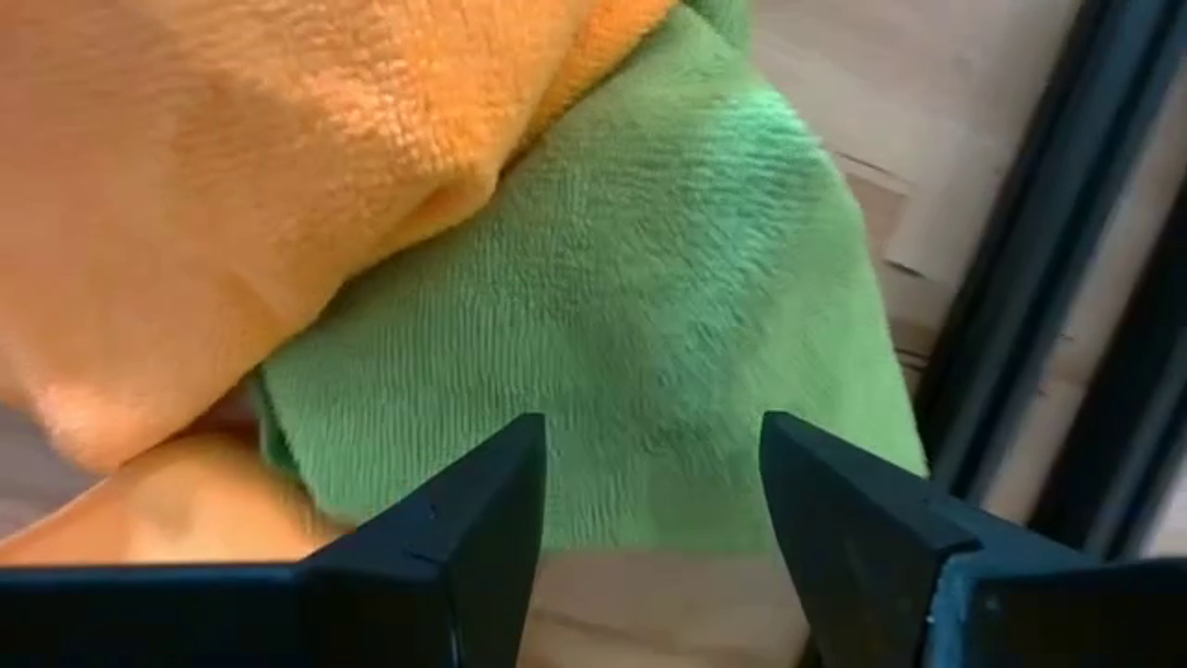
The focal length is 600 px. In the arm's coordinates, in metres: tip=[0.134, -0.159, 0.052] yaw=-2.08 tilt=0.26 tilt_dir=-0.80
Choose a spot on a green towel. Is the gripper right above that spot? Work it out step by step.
Green towel: at (612, 318)
Spot straight below the gripper: (658, 431)
Gap right in the image ≈ -0.009 m
Gap up in the image ≈ 0.022 m
Image right, in the arm's axes = (cos(yaw), sin(yaw)) = (cos(-2.08), sin(-2.08)) = (-0.487, -0.873)
Image up, in the arm's axes = (-sin(yaw), cos(yaw)) = (0.873, -0.487)
Move = gap right · image right + gap up · image up = -0.009 · (-0.487, -0.873) + 0.022 · (0.873, -0.487) = (0.024, -0.003) m
New position = tip + move = (0.134, -0.159) + (0.024, -0.003) = (0.158, -0.162) m
Distance to move = √(0.024² + (-0.003)²) = 0.024 m
Lined up (within 0.02 m)? 0.024 ≥ 0.02, so no
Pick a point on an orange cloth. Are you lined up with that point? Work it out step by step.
Orange cloth: at (242, 167)
Spot straight below the gripper: (658, 431)
Gap right in the image ≈ -0.067 m
Gap up in the image ≈ 0.045 m
Image right, in the arm's axes = (cos(yaw), sin(yaw)) = (cos(-2.08), sin(-2.08)) = (-0.487, -0.873)
Image up, in the arm's axes = (-sin(yaw), cos(yaw)) = (0.873, -0.487)
Move = gap right · image right + gap up · image up = -0.067 · (-0.487, -0.873) + 0.045 · (0.873, -0.487) = (0.072, 0.037) m
New position = tip + move = (0.134, -0.159) + (0.072, 0.037) = (0.206, -0.122) m
Distance to move = √(0.072² + 0.037²) = 0.081 m
Lined up (within 0.02 m)? 0.081 ≥ 0.02, so no
